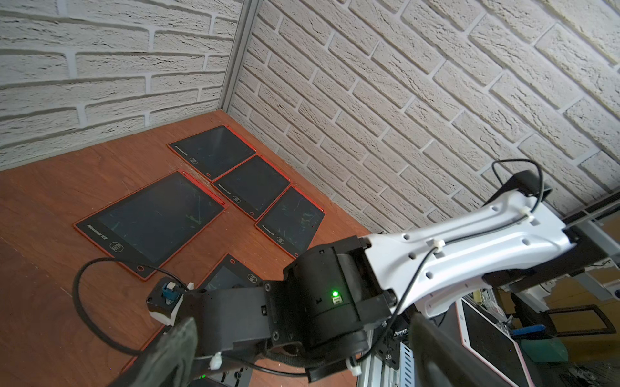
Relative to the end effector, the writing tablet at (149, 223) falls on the left.
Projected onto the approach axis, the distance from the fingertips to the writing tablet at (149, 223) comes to 28.3 centimetres.
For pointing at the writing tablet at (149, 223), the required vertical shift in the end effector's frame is down.
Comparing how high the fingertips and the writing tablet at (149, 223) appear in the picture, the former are lower.
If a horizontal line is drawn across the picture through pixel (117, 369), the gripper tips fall above it.
